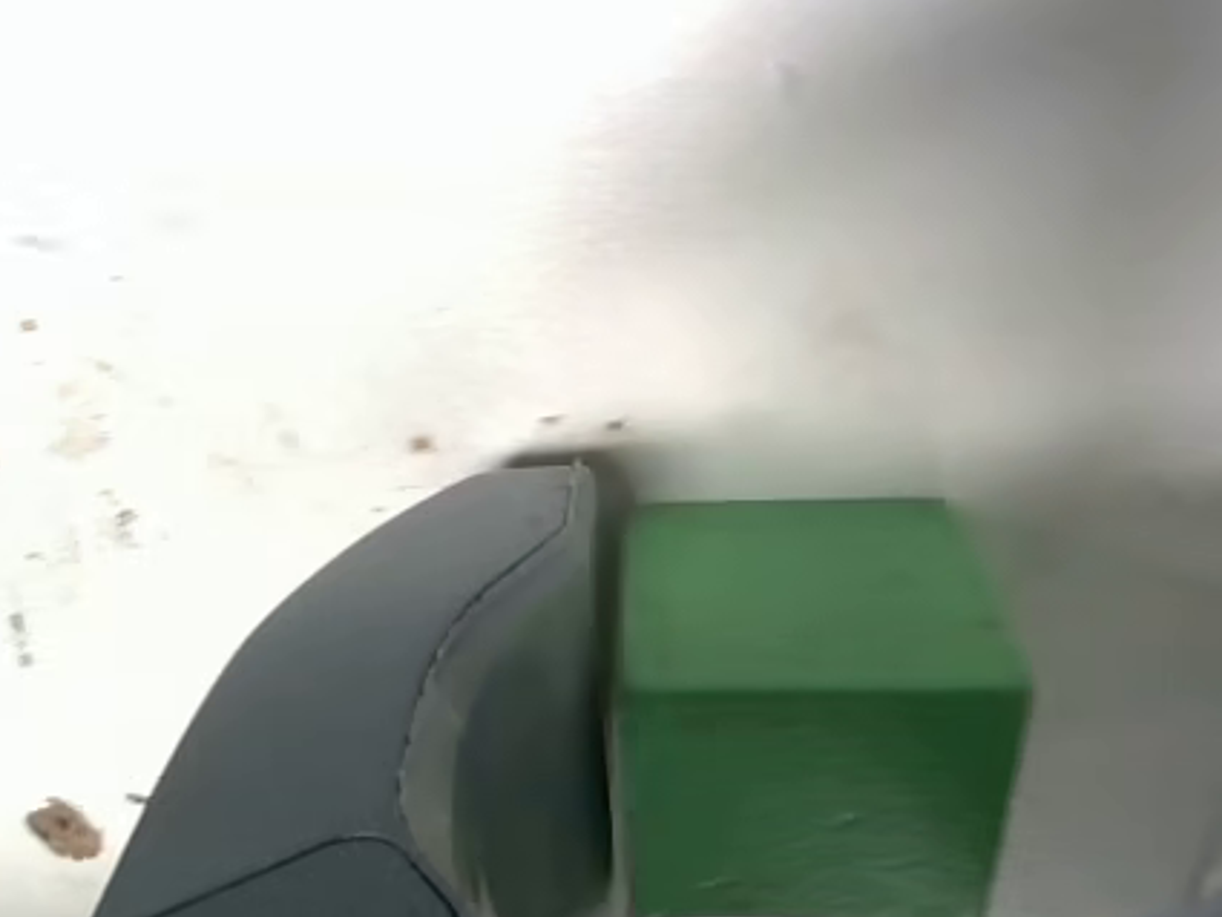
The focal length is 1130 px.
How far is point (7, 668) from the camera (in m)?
0.163
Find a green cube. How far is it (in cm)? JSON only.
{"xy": [823, 702], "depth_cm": 11.1}
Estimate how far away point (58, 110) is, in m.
0.123
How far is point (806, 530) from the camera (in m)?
0.136
